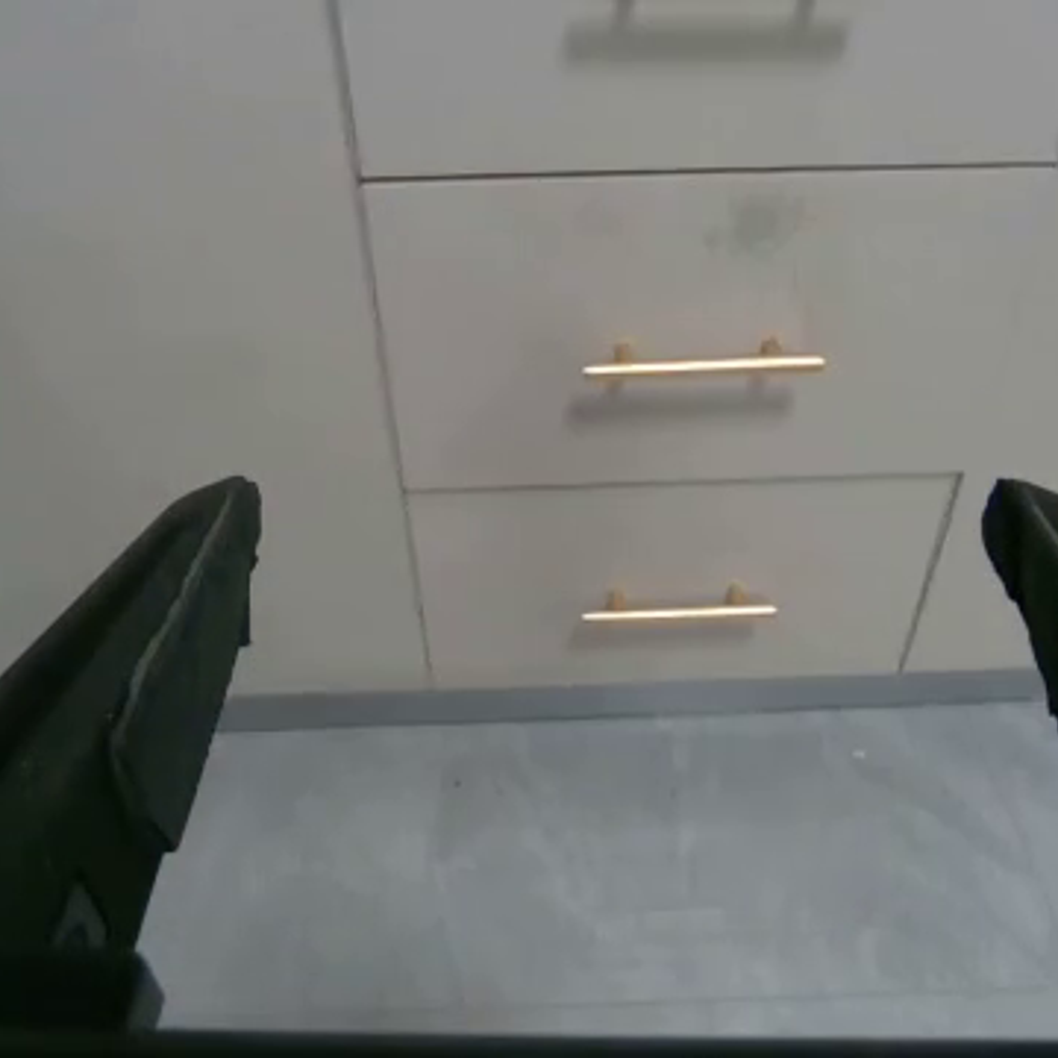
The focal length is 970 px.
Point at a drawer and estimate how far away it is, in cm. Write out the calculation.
Pixel: (818, 545)
Edges: (424, 591), (923, 574)
Span in the image = √((923 - 424)² + (591 - 574)²) = 499 px
Physical span ≈ 38.9 cm
Depth = focal length × physical span / span in the image = 970 × 38.9 / 499 = 75.6 cm
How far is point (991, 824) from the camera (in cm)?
83.5
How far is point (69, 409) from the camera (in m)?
0.628
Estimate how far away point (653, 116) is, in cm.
52.6
